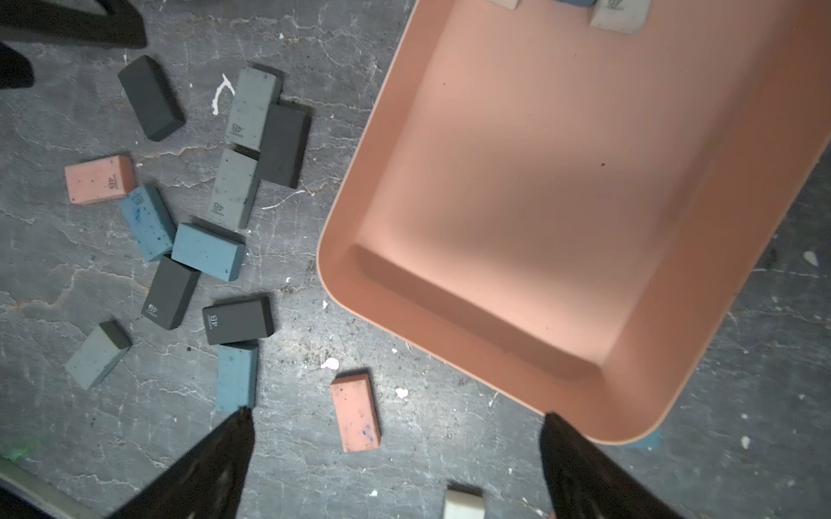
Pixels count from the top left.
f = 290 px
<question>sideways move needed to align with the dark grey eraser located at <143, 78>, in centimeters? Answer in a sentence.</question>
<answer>Seen from the wrist camera, the dark grey eraser located at <143, 78> is offset from the fingertips by 17.1 centimeters to the left.</answer>
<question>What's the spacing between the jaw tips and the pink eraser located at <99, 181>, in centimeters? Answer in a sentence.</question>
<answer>Distance from the claw tips to the pink eraser located at <99, 181> is estimated at 25.3 centimeters.</answer>
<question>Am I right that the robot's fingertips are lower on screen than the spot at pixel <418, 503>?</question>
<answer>No.</answer>
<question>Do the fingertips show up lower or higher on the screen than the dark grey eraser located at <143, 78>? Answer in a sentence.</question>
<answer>The fingertips are lower in the camera image.</answer>
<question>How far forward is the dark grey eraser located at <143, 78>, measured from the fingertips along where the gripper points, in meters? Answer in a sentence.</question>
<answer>The fingertips would draw level with the dark grey eraser located at <143, 78> after a forward move of 0.156 meters.</answer>
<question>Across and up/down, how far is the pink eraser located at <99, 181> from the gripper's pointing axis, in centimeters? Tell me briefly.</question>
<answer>Shift 20.8 centimeters to the left and 4.4 centimeters up.</answer>
